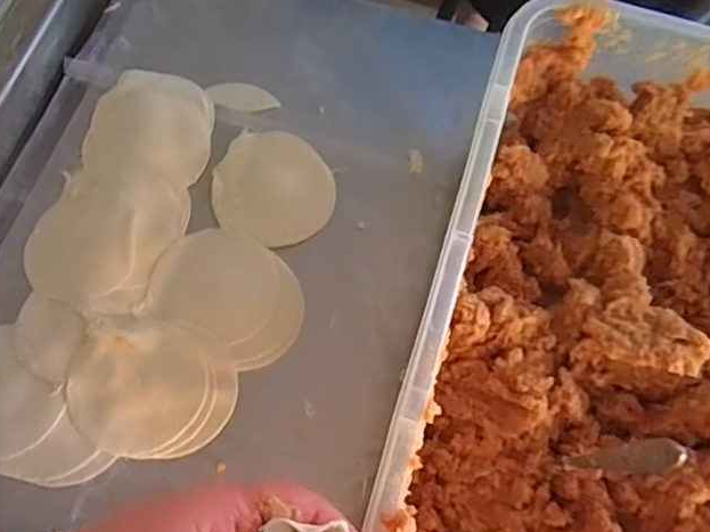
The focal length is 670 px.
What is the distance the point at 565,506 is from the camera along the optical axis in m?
0.37

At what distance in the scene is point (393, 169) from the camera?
52.2cm

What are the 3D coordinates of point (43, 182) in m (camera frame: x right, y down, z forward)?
(-0.234, -0.062, 0.485)

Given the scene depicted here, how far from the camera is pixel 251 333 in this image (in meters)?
0.46

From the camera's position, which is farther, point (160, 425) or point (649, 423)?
point (160, 425)

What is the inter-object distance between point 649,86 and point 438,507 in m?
0.31

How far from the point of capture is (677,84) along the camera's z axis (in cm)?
46.5

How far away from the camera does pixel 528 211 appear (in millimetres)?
458

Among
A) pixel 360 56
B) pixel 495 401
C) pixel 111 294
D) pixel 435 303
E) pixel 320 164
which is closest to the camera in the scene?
pixel 435 303

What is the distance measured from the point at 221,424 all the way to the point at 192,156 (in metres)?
0.20

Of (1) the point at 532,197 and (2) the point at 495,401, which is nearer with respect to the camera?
(2) the point at 495,401

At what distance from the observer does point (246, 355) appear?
1.472ft

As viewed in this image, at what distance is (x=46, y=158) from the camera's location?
49.5 centimetres

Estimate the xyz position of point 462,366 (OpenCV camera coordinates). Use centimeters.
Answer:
(6.0, 5.7, 39.7)

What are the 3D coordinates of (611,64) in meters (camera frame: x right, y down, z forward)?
(0.171, -0.136, 0.467)

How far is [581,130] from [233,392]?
0.29 meters

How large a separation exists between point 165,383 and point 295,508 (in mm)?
191

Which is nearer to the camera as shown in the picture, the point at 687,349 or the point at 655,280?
the point at 687,349

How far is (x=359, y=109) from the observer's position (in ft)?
1.78

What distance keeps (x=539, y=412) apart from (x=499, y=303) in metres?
0.06

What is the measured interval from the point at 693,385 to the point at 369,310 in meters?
0.19

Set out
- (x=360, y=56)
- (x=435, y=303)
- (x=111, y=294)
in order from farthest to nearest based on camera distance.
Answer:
(x=360, y=56) > (x=111, y=294) > (x=435, y=303)

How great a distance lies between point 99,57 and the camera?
21.22 inches
